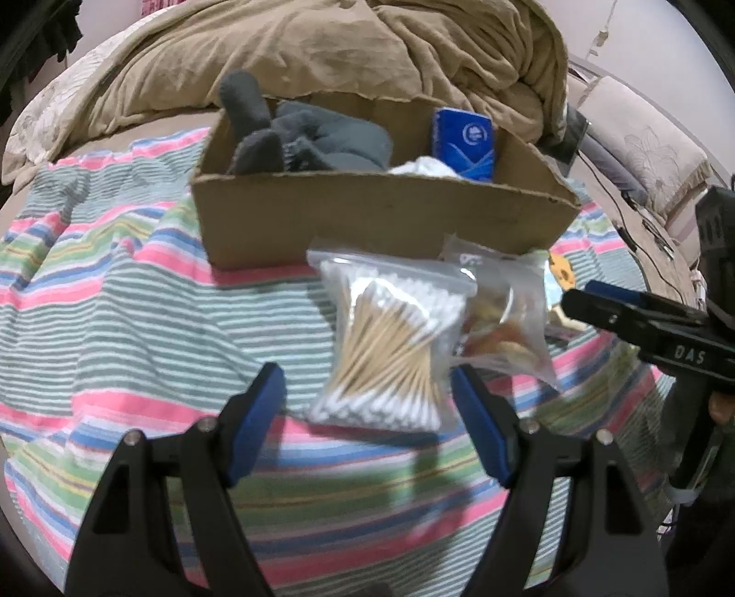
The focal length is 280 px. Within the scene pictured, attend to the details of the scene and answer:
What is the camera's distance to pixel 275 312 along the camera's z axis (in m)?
0.145

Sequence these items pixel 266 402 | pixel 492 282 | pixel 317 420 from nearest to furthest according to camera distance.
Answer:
pixel 266 402 → pixel 317 420 → pixel 492 282

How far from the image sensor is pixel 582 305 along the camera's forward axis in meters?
0.133

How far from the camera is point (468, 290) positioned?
126 mm

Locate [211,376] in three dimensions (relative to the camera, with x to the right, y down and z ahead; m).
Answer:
(-0.074, 0.038, 0.117)

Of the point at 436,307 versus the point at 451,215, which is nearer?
the point at 436,307

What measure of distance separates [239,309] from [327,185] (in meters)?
0.080

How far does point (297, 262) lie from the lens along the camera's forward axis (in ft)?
0.521

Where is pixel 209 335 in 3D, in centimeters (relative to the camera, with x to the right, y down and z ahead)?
(-7.8, 2.0, 12.5)

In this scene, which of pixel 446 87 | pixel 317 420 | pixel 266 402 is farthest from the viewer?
pixel 446 87

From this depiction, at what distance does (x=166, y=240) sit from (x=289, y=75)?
1.118 ft

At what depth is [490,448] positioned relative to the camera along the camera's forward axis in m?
0.073

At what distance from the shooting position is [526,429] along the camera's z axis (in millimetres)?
70

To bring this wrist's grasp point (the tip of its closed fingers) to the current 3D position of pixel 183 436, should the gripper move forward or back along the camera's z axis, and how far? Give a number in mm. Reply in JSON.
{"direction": "back", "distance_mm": 67}

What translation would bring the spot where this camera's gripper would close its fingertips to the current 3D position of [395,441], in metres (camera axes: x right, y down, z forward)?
(0.017, 0.045, 0.010)

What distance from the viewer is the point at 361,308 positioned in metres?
0.117

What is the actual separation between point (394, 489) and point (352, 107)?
265mm

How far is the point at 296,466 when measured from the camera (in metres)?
0.121

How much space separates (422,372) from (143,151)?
1.039 feet

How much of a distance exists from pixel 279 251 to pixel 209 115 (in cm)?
34.8

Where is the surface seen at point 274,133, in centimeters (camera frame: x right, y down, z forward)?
(-3.5, -6.2, 9.1)

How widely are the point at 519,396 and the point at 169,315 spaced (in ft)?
0.709

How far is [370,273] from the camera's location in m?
0.117

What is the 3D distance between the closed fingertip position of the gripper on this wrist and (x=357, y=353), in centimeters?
1.7

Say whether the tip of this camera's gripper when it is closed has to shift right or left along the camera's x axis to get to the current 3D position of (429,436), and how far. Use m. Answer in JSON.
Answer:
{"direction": "right", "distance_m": 0.037}

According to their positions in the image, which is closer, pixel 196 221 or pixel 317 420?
pixel 317 420

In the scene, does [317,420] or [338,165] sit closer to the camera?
[317,420]
